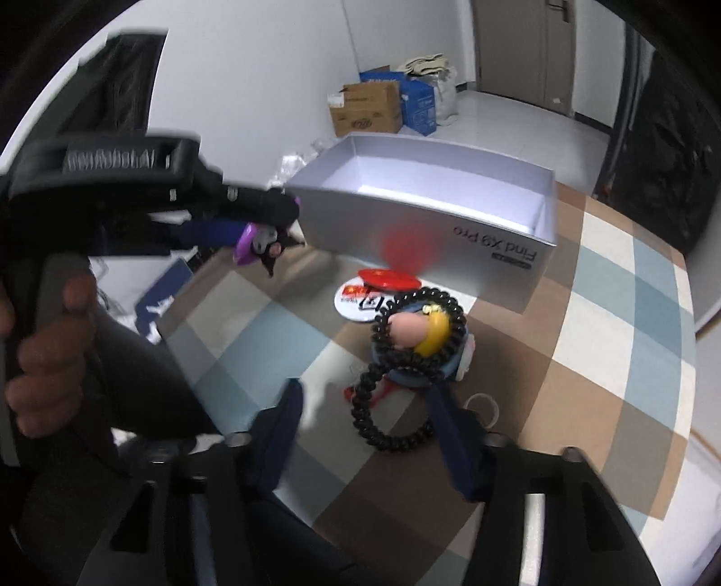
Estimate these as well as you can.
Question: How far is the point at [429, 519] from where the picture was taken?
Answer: It's about 4.3 inches away.

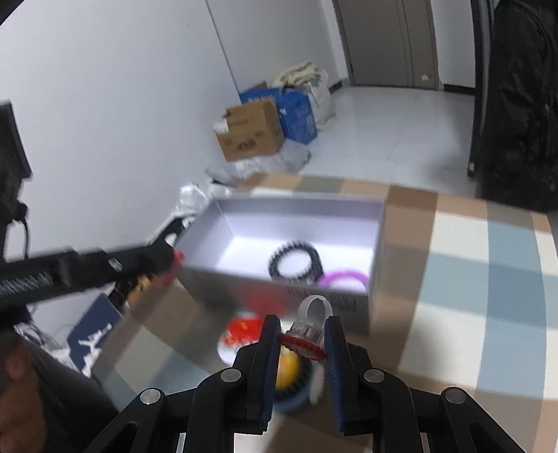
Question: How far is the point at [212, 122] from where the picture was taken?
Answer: It's about 47.4 inches away.

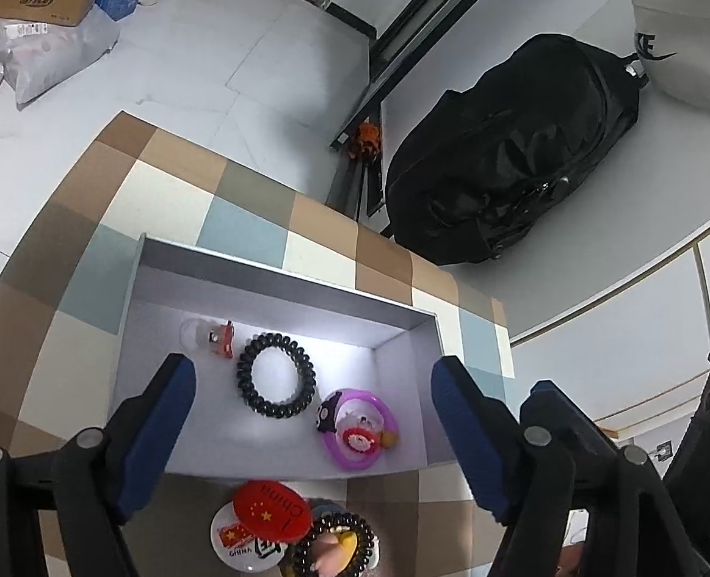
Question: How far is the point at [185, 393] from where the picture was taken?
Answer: It's about 3.6 inches away.

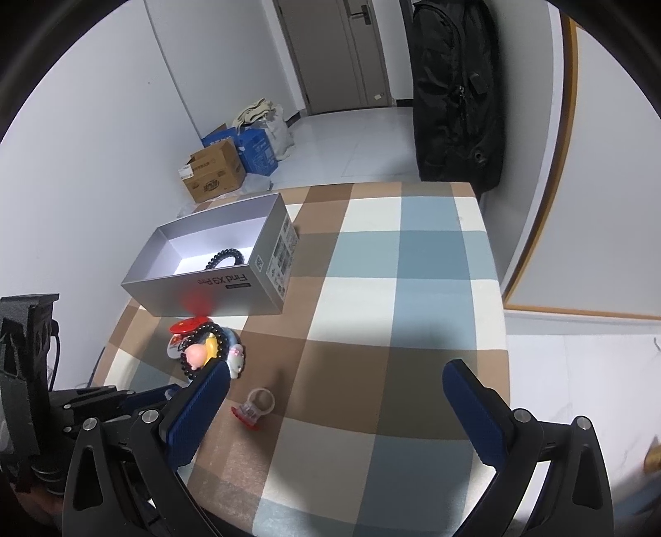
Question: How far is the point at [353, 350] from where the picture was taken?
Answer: It's about 7.1 inches away.

